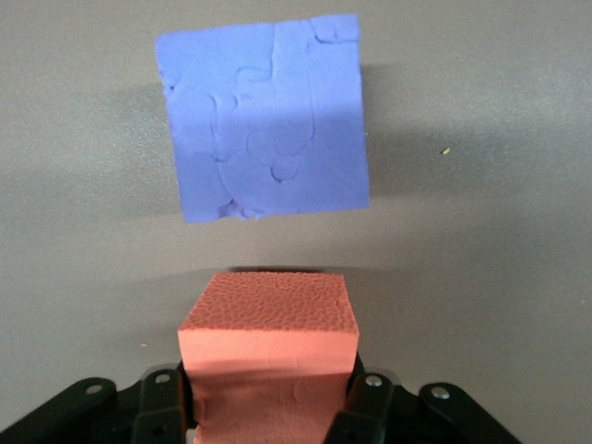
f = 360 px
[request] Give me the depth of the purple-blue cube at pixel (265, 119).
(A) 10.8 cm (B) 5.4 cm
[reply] A
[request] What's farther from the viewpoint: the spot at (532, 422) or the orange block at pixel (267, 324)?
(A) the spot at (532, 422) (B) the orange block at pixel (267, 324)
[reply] A
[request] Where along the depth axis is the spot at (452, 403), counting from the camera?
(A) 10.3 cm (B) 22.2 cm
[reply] A
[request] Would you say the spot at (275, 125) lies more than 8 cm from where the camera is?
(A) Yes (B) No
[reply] A
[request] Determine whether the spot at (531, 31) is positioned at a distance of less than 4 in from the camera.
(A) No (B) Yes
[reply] A
